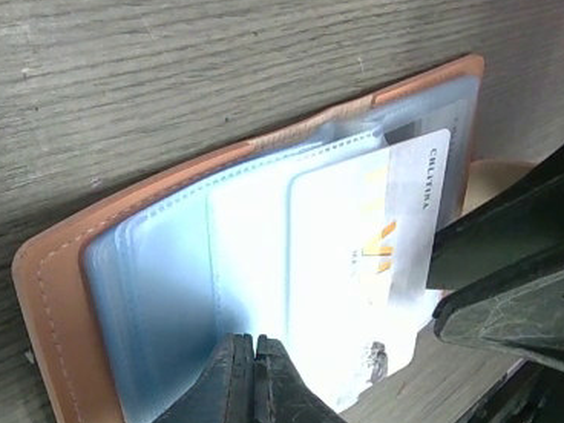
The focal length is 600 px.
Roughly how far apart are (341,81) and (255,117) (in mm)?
29

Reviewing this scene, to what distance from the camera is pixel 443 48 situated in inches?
7.22

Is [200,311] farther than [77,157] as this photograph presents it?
Yes

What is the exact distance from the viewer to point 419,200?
0.185 metres

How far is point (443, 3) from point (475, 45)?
0.090 feet

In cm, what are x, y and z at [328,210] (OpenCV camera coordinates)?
(1.2, 0.0, 15.5)

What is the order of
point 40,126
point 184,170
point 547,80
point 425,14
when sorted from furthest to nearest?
point 547,80 > point 425,14 > point 184,170 > point 40,126

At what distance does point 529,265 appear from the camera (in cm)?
16.1

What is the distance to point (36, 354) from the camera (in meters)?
0.109

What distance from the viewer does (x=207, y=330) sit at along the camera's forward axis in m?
0.138

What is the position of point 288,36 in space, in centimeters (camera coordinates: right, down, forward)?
(0.1, -3.8, 13.6)

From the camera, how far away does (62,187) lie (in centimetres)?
10.6

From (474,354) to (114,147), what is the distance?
0.840 feet

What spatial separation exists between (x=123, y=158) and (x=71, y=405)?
0.050m

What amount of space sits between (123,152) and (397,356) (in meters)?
0.128

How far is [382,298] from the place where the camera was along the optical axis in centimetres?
18.4

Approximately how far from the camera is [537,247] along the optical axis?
0.194 m

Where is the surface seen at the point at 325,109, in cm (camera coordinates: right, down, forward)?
(1.1, -2.5, 15.1)

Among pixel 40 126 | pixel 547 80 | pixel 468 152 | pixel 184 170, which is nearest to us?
pixel 40 126

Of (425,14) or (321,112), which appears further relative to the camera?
(425,14)

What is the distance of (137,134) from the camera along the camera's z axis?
114 mm

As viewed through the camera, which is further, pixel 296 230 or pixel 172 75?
pixel 296 230

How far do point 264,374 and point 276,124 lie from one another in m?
0.060
